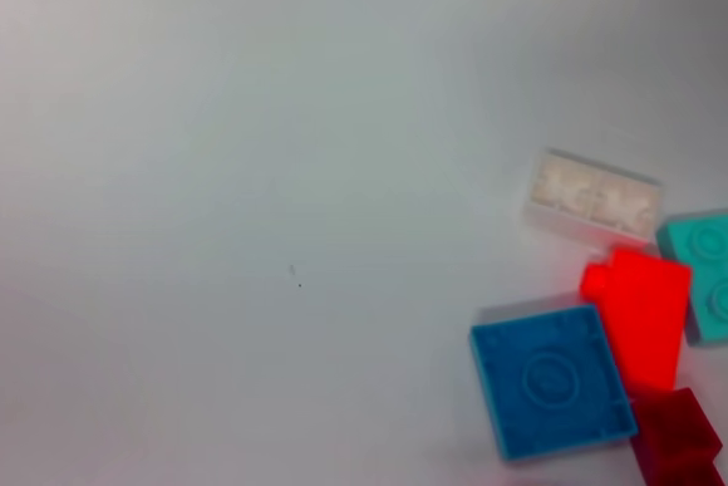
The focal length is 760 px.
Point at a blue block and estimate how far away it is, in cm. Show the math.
Position in the image: (554, 391)
Opposite edges: (485, 399), (614, 365)
Span in the image = sqrt((614 - 485)**2 + (399 - 365)**2) = 133 px
Actual span ~ 3.2 cm
Depth = focal length * actual span / span in the image = 760 * 3.2 / 133 = 18.3 cm
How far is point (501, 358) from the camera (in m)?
0.192
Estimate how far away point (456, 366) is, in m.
0.193
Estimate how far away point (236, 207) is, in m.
0.211
